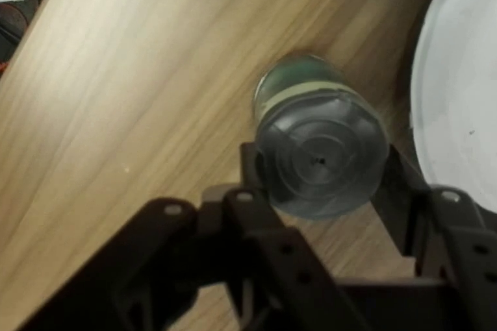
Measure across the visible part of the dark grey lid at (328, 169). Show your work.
Real size ~ 4.2 cm
Opposite edges: (311, 92), (338, 215)
Size in pixels = sqrt((338 - 311)**2 + (215 - 92)**2) = 126 px
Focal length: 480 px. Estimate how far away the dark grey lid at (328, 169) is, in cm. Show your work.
Distance from the camera = focal length * real size / size in pixels = 480 * 4.2 / 126 = 16.0 cm
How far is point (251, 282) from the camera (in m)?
0.10
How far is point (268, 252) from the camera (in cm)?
9.5
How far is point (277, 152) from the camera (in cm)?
15.3
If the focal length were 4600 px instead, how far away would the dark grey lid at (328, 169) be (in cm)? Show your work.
Distance from the camera = focal length * real size / size in pixels = 4600 * 4.2 / 126 = 153.3 cm
